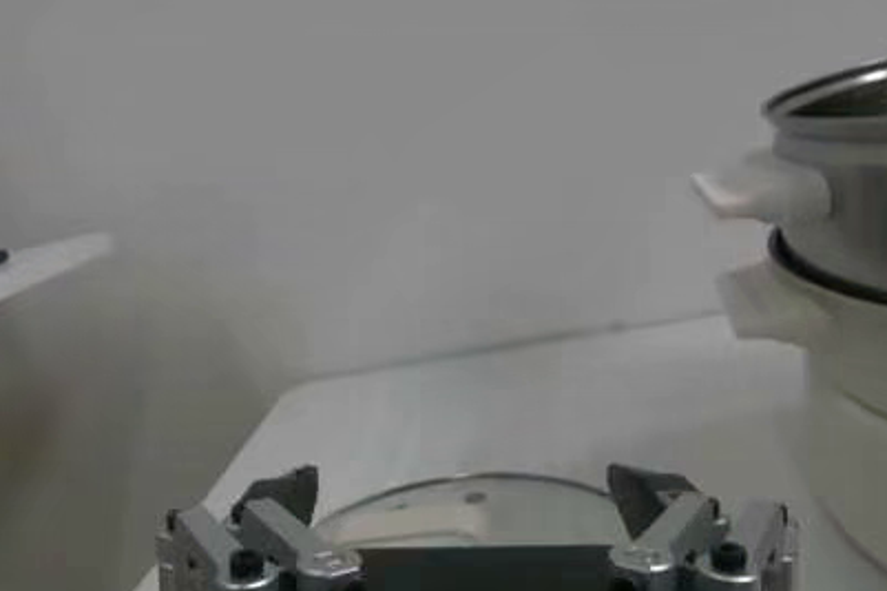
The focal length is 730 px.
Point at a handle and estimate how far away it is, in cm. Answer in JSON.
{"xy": [777, 191], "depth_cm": 31.2}
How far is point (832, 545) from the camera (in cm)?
37.6
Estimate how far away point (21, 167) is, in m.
0.758
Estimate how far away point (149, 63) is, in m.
0.703
